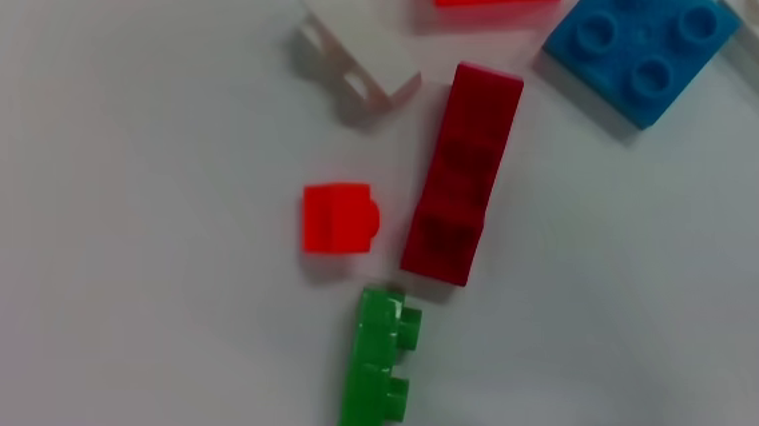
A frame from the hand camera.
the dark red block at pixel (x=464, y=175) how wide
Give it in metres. About 0.015 meters.
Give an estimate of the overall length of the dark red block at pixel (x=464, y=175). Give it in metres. About 0.048 meters.
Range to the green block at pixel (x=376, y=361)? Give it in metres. About 0.176 meters.
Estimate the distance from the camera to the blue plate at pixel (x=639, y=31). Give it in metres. About 0.186 meters.
